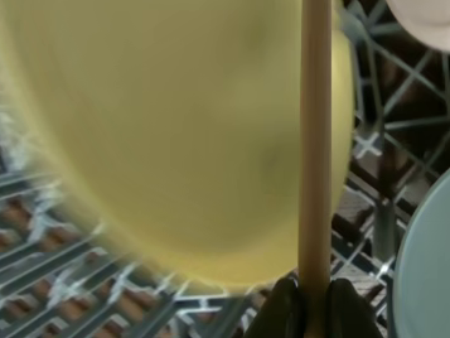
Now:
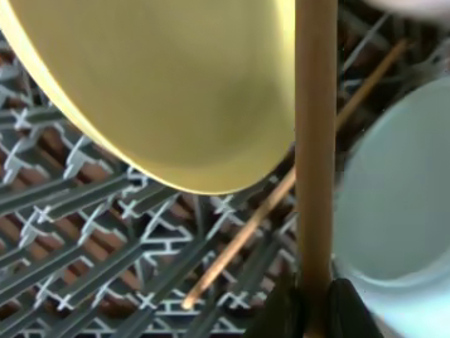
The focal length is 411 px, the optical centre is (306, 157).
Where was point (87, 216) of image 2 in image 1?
[121, 275]
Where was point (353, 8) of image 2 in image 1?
[390, 44]
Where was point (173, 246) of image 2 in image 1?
[211, 303]
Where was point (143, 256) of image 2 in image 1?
[180, 314]
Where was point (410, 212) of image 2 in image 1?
out of view
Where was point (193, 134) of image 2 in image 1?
[232, 216]
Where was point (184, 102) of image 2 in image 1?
[221, 181]
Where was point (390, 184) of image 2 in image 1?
out of view
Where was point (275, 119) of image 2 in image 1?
hidden
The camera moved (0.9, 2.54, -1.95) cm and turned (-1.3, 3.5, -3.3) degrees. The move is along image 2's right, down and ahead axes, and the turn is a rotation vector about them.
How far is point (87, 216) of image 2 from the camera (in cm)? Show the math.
In image 1: (121, 275)
Lens distortion: small
With the camera's turn undone = (121, 275) rotated by (1.3, -3.5, 3.3) degrees = (85, 257)
Shift in y = 257 - 216 = 41 px
Pixels from centre = 257 - 157 = 100 px
Depth = (focal length * move down - pixels from centre * move ahead) / shift = (411 * 2.54 - 100 * (-1.95)) / 41 = (1043.94 - (-195)) / 41 = 1238.94 / 41 = 30.2 cm
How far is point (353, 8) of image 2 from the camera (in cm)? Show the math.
In image 1: (390, 44)
Lens distortion: small
With the camera's turn undone = (390, 44) rotated by (1.3, -3.5, 3.3) degrees = (371, 40)
Shift in y = 40 - 8 = 32 px
Pixels from centre = 40 - 157 = -117 px
Depth = (focal length * move down - pixels from centre * move ahead) / shift = (411 * 2.54 - (-117) * (-1.95)) / 32 = (1043.94 - 228.15) / 32 = 815.79 / 32 = 25.5 cm
